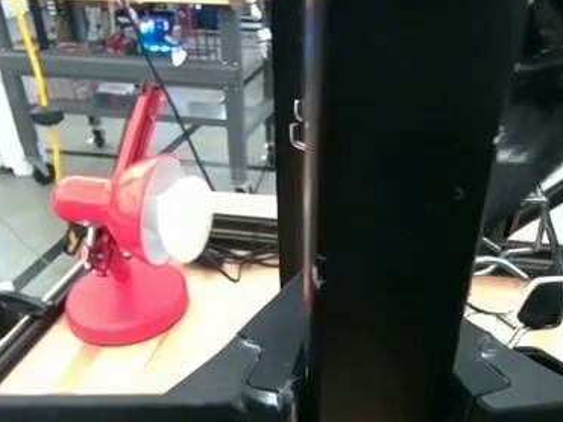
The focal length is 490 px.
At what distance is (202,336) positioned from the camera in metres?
0.566

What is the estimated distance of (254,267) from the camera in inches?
26.43

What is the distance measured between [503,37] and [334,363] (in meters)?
0.045

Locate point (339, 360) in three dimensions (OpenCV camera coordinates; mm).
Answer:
(8, 20, 65)

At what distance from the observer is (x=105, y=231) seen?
56.0 cm

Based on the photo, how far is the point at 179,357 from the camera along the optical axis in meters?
0.536

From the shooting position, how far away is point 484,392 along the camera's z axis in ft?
0.190

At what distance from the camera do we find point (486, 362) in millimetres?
65

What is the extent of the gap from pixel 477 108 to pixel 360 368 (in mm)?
37

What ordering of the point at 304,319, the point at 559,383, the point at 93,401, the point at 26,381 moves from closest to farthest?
the point at 93,401 < the point at 559,383 < the point at 304,319 < the point at 26,381

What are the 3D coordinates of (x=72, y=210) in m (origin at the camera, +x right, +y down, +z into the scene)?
(-0.226, -0.001, 0.542)

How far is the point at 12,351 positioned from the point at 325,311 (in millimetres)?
585

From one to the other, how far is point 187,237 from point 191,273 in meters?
0.145

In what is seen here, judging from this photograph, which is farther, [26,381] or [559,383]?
[26,381]

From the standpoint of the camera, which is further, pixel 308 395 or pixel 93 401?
pixel 308 395

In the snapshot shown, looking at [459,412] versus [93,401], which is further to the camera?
[459,412]

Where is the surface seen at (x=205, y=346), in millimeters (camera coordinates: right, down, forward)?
(-84, 151, 550)

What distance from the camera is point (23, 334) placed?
1.870ft

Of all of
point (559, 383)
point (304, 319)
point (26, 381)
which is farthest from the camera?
point (26, 381)

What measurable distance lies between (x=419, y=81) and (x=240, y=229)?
68.8 cm

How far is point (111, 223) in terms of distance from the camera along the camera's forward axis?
1.726 feet

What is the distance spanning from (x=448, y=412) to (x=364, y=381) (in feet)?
0.039

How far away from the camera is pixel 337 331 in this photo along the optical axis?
0.209ft
